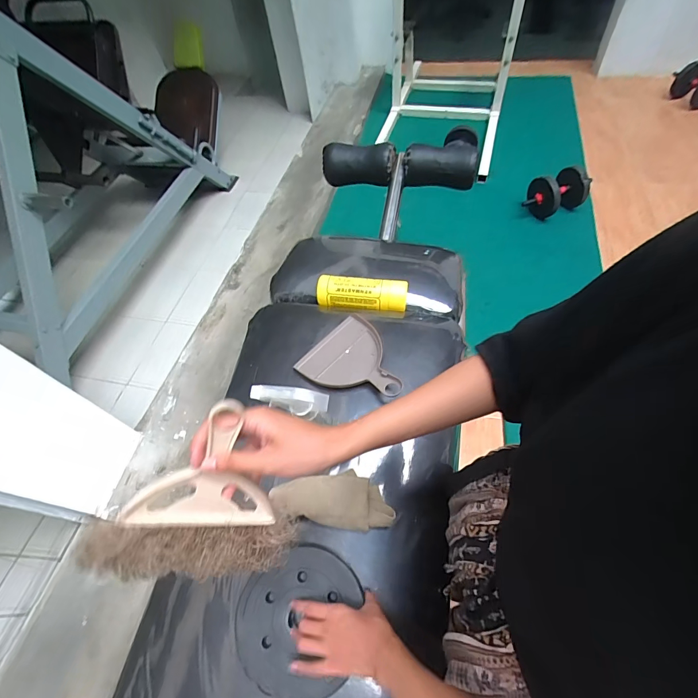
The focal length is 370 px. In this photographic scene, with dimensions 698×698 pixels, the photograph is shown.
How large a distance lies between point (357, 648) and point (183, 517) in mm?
259

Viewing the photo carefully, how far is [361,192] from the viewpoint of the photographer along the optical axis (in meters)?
1.345

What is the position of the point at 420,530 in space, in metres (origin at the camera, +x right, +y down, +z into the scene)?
(0.113, 0.285, 0.575)

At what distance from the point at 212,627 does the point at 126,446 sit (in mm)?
965

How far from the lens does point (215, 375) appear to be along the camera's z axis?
4.878 ft

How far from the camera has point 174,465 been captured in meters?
1.288

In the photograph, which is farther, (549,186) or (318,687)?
(549,186)

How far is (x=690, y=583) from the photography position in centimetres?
27.3

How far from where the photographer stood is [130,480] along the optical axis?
1276mm

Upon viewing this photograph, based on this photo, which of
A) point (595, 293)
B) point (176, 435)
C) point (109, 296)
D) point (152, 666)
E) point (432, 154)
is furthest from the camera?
point (109, 296)

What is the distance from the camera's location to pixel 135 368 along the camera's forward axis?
6.149 feet

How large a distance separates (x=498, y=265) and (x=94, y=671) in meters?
2.070

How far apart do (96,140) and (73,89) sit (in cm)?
70.6

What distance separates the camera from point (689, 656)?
0.805ft

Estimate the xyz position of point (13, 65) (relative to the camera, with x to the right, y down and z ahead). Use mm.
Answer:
(-1149, -969, 1334)

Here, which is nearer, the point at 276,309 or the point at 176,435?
the point at 276,309

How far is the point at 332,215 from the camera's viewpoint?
4.810 feet

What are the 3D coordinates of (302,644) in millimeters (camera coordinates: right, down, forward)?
(-56, 358, 442)

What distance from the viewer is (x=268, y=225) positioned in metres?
1.915

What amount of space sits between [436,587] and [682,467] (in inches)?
16.32

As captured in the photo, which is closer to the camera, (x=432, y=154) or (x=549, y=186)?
(x=432, y=154)

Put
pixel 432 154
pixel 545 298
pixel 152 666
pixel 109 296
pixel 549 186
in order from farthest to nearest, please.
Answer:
pixel 109 296
pixel 545 298
pixel 549 186
pixel 432 154
pixel 152 666

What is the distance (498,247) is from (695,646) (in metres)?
1.743
